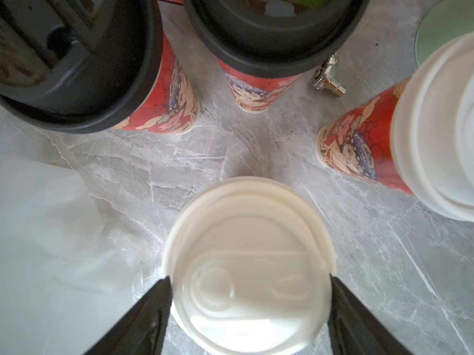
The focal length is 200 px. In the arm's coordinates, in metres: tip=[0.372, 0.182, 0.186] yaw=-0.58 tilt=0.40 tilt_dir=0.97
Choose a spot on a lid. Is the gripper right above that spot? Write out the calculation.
Lid: pixel (249, 277)
Where the gripper would land: (244, 290)
Gap right in the picture ≈ 0.002 m
Gap up in the picture ≈ 0.010 m
Picture right, in the arm's axes = (cos(yaw), sin(yaw)) = (cos(-0.58), sin(-0.58)) = (0.836, -0.548)
Picture up, in the arm's axes = (-sin(yaw), cos(yaw)) = (0.548, 0.836)
Move = gap right * picture right + gap up * picture up = 0.002 * (0.836, -0.548) + 0.010 * (0.548, 0.836) = (0.007, 0.007) m
Target = tip + move = (0.372, 0.182) + (0.007, 0.007) = (0.379, 0.189) m
Distance to move = sqrt(0.007^2 + 0.007^2) = 0.010 m
Lined up (within 0.02 m)? 0.010 < 0.02, so yes
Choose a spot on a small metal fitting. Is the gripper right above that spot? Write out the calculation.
Small metal fitting: pixel (327, 79)
Where the gripper would land: (244, 290)
Gap right in the picture ≈ 0.099 m
Gap up in the picture ≈ 0.151 m
Picture right, in the arm's axes = (cos(yaw), sin(yaw)) = (cos(-0.58), sin(-0.58)) = (0.836, -0.548)
Picture up, in the arm's axes = (-sin(yaw), cos(yaw)) = (0.548, 0.836)
Move = gap right * picture right + gap up * picture up = 0.099 * (0.836, -0.548) + 0.151 * (0.548, 0.836) = (0.166, 0.072) m
Target = tip + move = (0.372, 0.182) + (0.166, 0.072) = (0.538, 0.254) m
Distance to move = sqrt(0.166^2 + 0.072^2) = 0.181 m
Lined up (within 0.02 m)? 0.181 >= 0.02, so no
